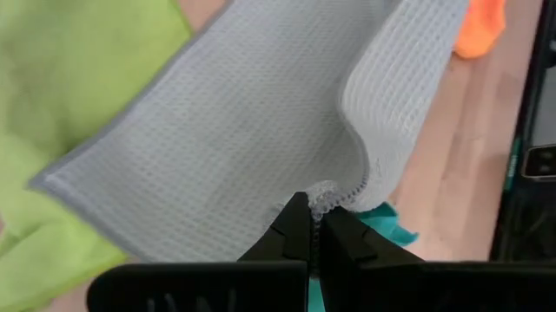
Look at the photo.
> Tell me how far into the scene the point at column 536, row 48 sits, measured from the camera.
42.8 centimeters
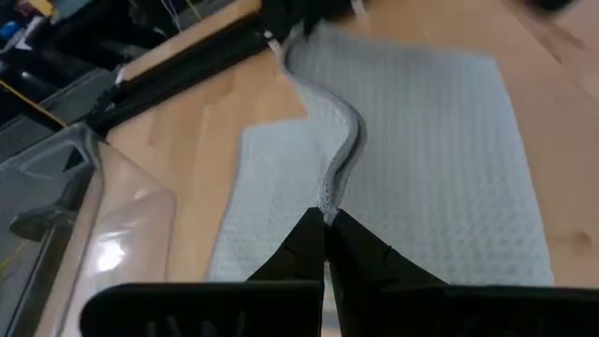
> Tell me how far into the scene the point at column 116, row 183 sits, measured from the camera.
38.6 centimeters
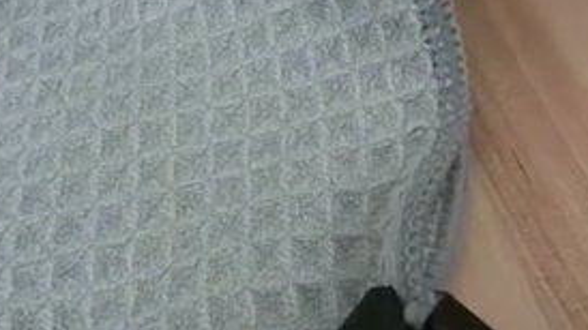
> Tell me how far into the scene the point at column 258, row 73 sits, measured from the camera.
13.1 centimeters
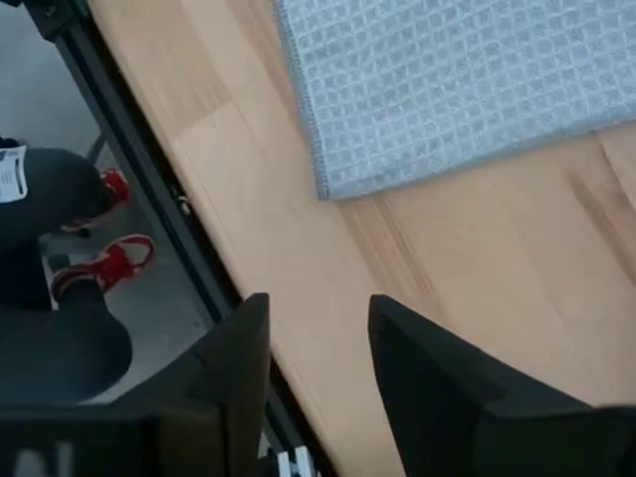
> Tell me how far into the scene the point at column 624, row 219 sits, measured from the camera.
19.9 centimeters
